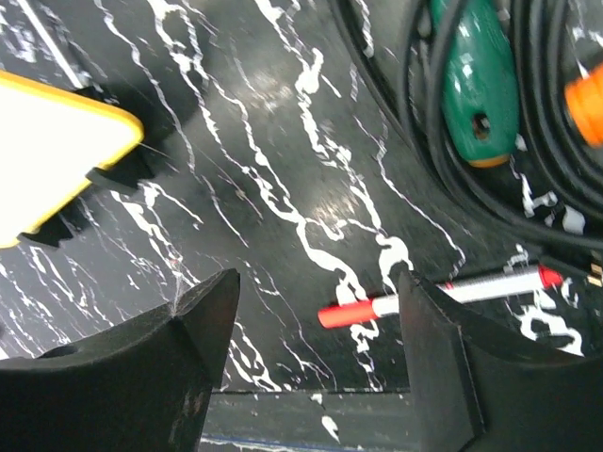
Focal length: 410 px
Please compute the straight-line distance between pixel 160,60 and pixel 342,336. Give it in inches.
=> Approximately 8.0 inches
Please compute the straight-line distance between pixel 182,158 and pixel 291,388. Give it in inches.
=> Approximately 7.9 inches
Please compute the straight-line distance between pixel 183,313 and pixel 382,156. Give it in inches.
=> Approximately 5.2 inches
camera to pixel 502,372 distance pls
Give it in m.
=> Approximately 0.059 meters
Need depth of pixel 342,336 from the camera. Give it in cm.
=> Approximately 27.4 centimeters
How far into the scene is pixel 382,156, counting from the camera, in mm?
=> Approximately 198 millimeters
